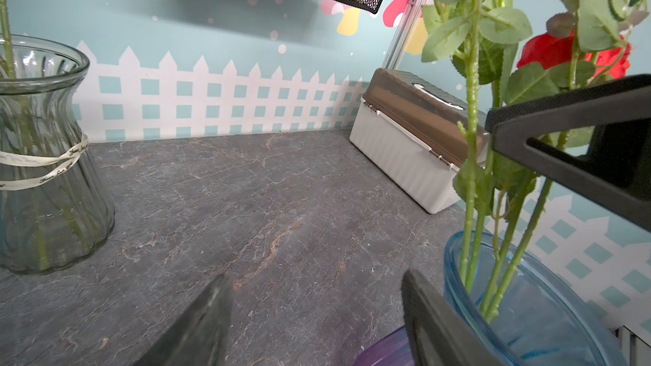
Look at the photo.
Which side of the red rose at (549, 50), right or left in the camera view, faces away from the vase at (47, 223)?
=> right
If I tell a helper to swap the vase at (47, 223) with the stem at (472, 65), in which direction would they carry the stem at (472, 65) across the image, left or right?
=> left
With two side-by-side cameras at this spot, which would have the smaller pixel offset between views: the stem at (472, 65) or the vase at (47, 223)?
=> the vase
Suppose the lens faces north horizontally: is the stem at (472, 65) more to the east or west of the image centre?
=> east
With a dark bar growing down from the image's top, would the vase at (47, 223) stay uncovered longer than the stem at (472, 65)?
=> yes
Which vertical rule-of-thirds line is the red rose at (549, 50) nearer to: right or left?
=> right
